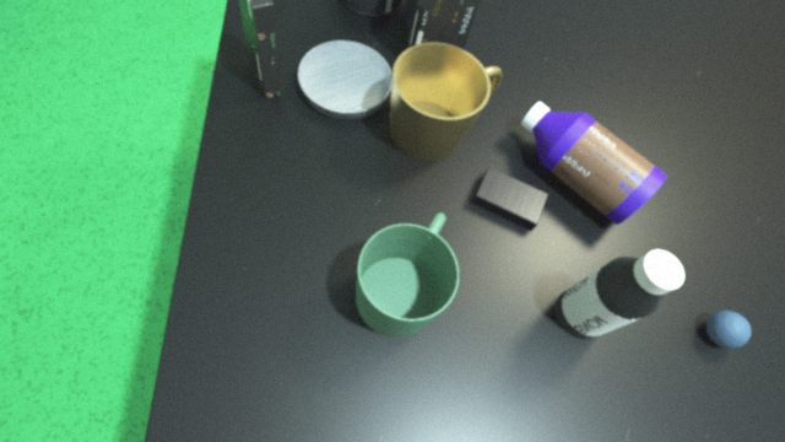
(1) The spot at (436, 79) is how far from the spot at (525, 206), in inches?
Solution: 6.5 in
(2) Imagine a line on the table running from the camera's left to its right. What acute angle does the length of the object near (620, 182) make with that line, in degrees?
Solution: 44 deg
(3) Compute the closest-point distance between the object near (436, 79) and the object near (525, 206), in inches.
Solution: 1.5 in
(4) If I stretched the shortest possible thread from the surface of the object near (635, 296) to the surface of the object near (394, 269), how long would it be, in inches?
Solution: 4.5 in
